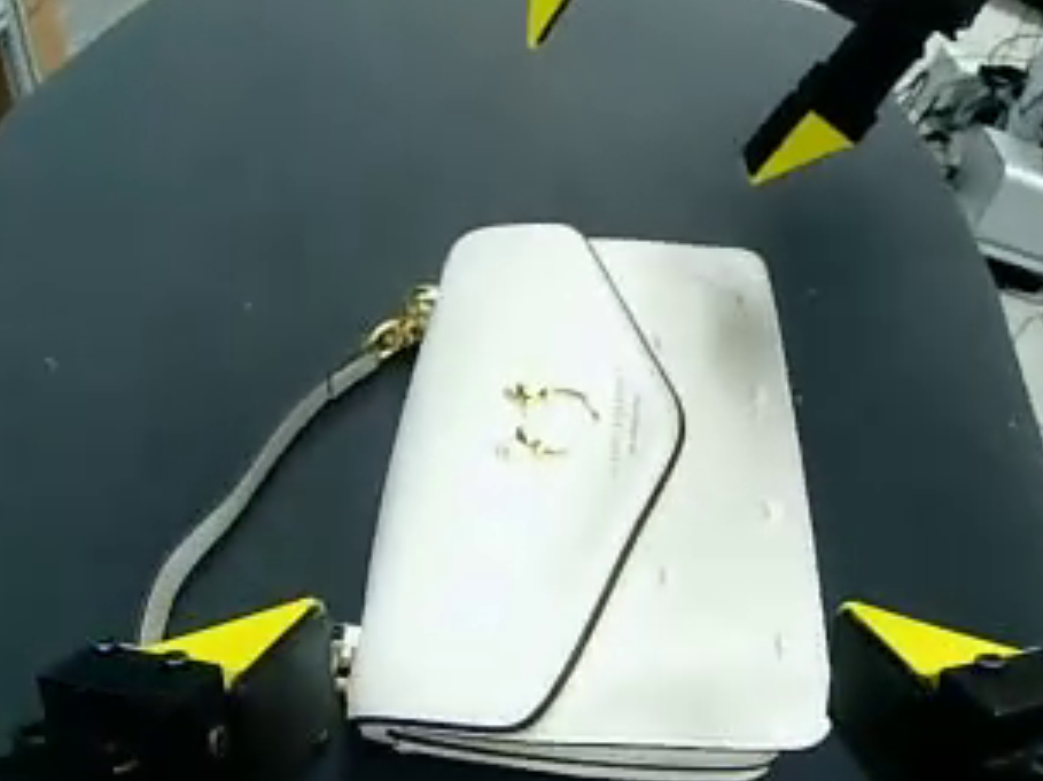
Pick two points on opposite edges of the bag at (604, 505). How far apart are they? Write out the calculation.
True size: about 13.3 cm
Edges: (386, 476), (813, 533)
Apparent size = sqrt((813 - 386)^2 + (533 - 476)^2) = 431 px
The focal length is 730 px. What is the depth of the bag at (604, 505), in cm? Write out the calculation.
Depth = focal length * true size / apparent size = 730 * 13.3 / 431 = 22.5 cm
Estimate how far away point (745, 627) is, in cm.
19.1
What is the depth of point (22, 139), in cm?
37.9
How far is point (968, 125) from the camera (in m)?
1.931
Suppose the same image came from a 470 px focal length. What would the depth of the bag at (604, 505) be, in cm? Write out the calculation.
Depth = focal length * true size / apparent size = 470 * 13.3 / 431 = 14.5 cm
